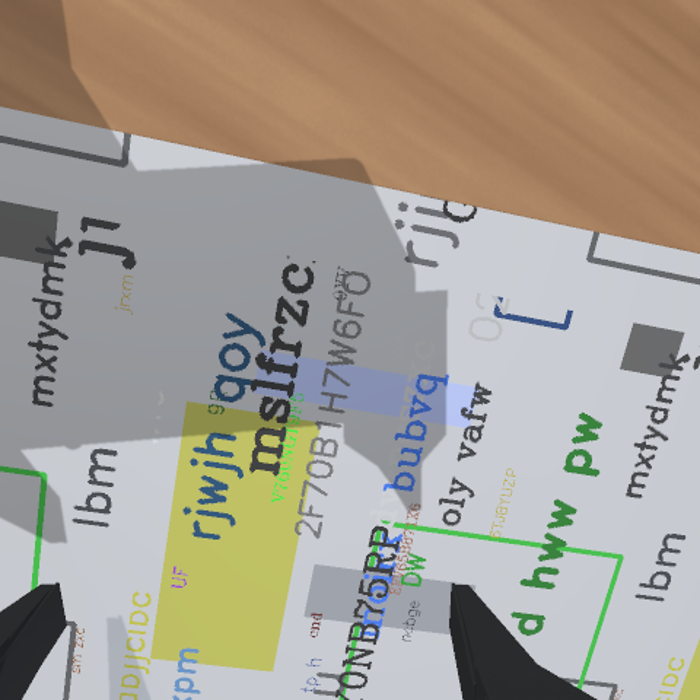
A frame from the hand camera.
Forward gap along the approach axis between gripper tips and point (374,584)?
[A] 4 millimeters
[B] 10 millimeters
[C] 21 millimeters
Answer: C
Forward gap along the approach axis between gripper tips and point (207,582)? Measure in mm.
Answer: 18 millimeters
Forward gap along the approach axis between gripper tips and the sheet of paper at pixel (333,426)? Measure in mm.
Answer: 23 millimeters
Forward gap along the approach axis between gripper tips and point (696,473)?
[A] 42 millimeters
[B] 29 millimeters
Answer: B
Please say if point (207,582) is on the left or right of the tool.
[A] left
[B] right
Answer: A
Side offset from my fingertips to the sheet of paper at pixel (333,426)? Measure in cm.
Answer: Right: 1.6 centimeters
